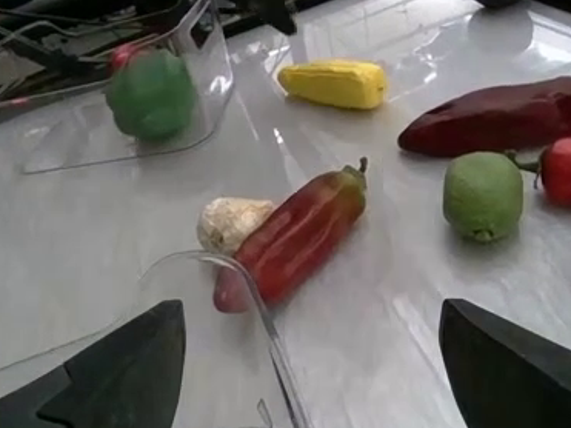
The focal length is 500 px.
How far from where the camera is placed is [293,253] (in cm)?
29.4

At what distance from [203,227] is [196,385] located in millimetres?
106

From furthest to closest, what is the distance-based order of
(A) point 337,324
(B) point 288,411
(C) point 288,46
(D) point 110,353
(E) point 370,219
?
(C) point 288,46 → (E) point 370,219 → (A) point 337,324 → (B) point 288,411 → (D) point 110,353

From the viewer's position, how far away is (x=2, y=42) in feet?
1.967

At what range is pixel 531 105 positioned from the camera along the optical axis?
0.340 metres

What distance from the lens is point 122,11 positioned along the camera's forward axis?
1.008 m

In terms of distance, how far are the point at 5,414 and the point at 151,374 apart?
26 millimetres

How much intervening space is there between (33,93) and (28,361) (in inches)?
16.15

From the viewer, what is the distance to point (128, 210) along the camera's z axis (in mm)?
425

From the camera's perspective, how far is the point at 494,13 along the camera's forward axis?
1.772 feet

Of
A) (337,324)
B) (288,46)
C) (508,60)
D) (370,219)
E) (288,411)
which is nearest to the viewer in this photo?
(288,411)

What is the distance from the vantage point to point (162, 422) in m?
0.087

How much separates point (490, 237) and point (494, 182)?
3.1 centimetres

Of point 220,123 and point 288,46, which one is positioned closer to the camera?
point 220,123

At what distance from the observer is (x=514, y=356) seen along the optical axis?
79 mm

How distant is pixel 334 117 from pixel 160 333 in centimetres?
38.9

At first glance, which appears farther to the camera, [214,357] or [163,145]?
[163,145]

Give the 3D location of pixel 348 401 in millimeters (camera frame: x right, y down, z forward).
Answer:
(31, 92, 242)

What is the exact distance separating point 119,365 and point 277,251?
22.0 centimetres

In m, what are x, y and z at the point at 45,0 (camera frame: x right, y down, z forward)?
(-0.457, -0.404, 0.948)

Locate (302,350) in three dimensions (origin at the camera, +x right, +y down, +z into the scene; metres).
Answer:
(0.009, 0.075, 0.271)

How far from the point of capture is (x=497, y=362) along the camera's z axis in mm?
84

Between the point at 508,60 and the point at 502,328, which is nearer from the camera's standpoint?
the point at 502,328
